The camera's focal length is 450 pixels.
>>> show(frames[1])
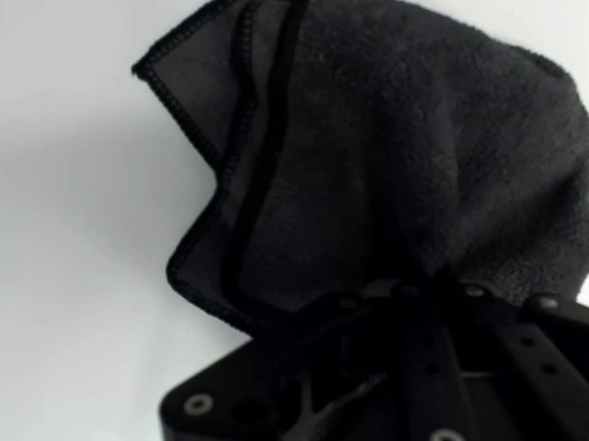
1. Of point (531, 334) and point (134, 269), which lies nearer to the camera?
Point (531, 334) is closest.
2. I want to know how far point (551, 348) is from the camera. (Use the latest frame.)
I'd estimate 3.6 in.
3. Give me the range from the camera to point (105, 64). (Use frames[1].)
That's 7.0 in.
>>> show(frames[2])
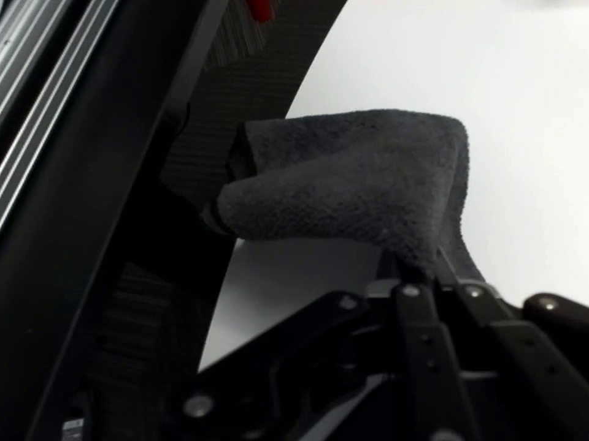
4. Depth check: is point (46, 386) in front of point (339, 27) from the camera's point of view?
Yes
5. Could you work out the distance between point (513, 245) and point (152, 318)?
The distance is about 41.7 in.
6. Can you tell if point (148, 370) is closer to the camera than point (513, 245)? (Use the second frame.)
No
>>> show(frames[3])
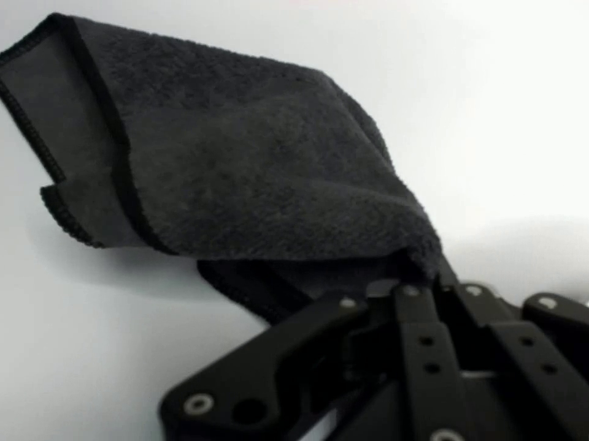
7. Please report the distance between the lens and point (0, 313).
Looks like 8.4 in.
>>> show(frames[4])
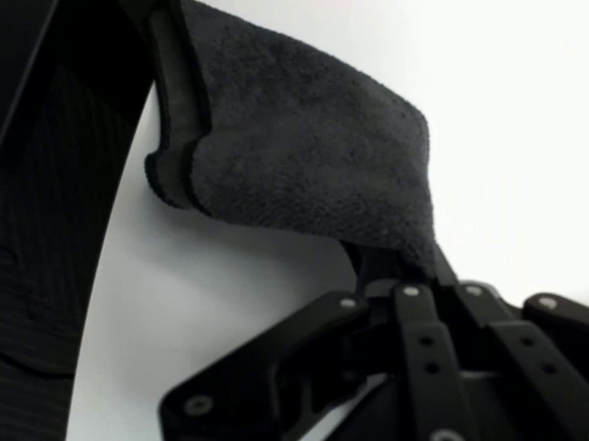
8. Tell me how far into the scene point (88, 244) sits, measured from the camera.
Close to 45.6 in.
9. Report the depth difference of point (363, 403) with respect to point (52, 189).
Depth difference is -42.2 in.
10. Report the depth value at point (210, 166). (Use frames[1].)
Point (210, 166) sits about 7.2 in away.
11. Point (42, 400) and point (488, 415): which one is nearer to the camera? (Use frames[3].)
I'd say point (488, 415).
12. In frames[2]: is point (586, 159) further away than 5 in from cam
Yes
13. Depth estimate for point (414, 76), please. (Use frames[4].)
About 11.1 in.
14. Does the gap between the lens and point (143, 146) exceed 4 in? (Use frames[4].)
Yes
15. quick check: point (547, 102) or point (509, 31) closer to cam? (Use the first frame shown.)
Point (547, 102) sits closer.
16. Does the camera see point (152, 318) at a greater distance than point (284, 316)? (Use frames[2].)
Yes
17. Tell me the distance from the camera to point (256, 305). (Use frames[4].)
The depth is 10.4 in.
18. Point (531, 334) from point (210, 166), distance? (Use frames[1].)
Roughly 5.1 in in a straight line.
